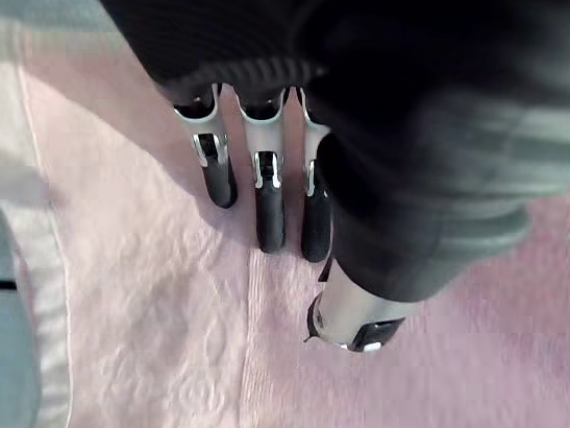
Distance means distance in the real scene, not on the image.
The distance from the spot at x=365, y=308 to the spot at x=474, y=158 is 1.8 in.
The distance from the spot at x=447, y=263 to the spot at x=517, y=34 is 1.6 in.
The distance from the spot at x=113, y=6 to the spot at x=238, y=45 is 1.1 in.
